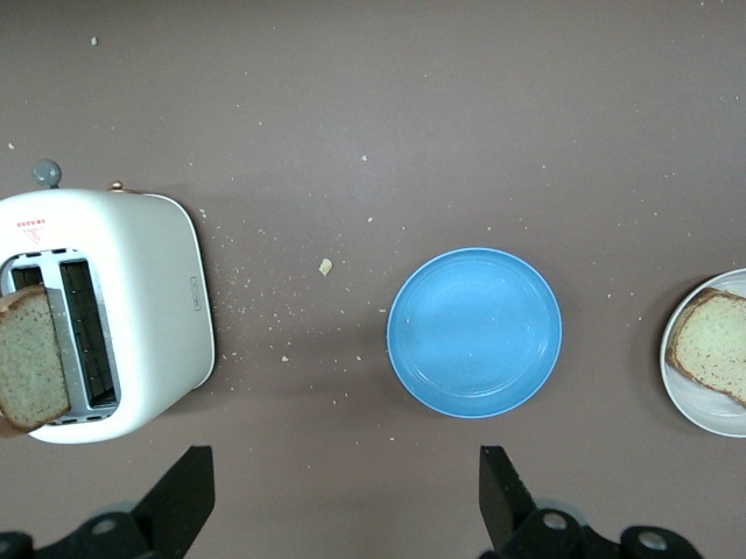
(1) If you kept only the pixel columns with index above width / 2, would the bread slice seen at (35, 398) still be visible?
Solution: No.
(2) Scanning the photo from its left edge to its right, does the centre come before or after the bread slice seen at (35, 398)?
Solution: After.
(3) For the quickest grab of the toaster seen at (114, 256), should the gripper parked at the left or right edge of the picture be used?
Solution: Left.
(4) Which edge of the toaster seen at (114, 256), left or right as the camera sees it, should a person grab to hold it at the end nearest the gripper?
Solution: Right.
